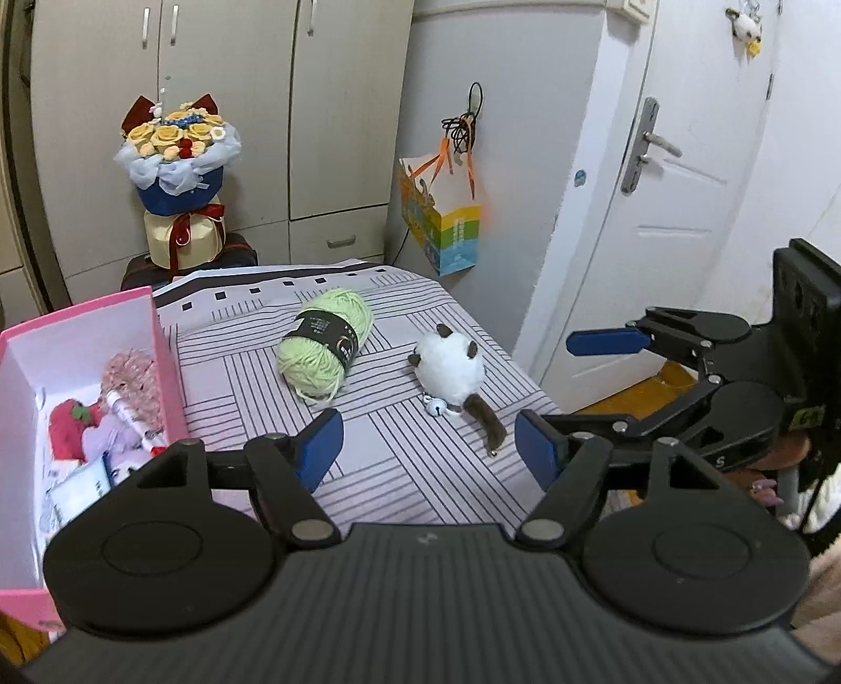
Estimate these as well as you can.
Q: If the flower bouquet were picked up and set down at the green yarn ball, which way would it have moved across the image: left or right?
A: Right.
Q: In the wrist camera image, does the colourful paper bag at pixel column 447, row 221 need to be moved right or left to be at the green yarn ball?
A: Left.
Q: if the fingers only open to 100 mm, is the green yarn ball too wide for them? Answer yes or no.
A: No.
